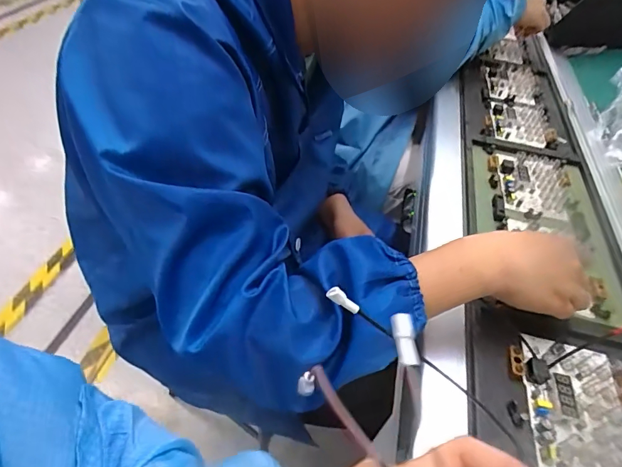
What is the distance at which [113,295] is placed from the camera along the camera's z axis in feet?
1.83

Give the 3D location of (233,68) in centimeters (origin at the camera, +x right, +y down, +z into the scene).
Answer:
(-6.8, -14.5, 35.1)

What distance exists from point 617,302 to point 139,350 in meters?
0.63

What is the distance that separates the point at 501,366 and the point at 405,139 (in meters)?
0.62

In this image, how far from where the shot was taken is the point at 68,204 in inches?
20.59

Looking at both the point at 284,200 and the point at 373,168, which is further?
the point at 373,168

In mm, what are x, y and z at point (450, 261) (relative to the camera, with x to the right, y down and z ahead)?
(128, 26, 366)

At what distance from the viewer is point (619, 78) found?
693mm

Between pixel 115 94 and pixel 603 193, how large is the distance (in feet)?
2.23

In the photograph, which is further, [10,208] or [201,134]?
[10,208]

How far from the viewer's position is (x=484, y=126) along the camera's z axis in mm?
703

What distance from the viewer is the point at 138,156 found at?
0.32 metres

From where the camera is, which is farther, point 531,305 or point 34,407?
point 531,305

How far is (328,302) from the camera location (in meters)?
0.33

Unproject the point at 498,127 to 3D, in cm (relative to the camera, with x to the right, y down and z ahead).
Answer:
(33.4, -18.9, 71.0)

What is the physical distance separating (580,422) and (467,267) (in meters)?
0.18

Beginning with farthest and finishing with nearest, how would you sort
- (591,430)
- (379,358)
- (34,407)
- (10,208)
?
(10,208)
(591,430)
(379,358)
(34,407)

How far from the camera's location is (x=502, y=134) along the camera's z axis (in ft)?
2.29

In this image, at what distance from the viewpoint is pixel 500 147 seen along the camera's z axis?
0.67 m

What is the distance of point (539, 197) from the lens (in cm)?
59.4

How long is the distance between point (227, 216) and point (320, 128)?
375 millimetres

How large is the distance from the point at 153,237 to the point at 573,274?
389 millimetres

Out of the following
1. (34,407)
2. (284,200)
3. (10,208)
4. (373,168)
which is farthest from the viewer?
(10,208)
